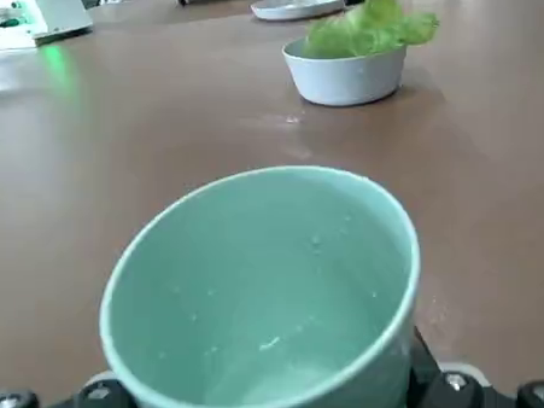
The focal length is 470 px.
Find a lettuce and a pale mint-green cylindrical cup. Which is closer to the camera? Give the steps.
Lettuce: at (376, 28), depth ~ 42.4 cm
Pale mint-green cylindrical cup: at (256, 318), depth ~ 15.3 cm
Depths: 15.3 < 42.4
Closer to the camera: pale mint-green cylindrical cup
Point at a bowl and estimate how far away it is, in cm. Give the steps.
Location: (346, 80)
Endpoints: (289, 70), (401, 79)
Size in the image = sqrt((401 - 289)**2 + (79 - 70)**2) = 112 px
True size ~ 10.2 cm
Distance = focal length * true size / size in the image = 470 * 10.2 / 112 = 42.8 cm
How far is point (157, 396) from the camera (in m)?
0.084
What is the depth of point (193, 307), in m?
0.137
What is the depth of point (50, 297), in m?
0.228
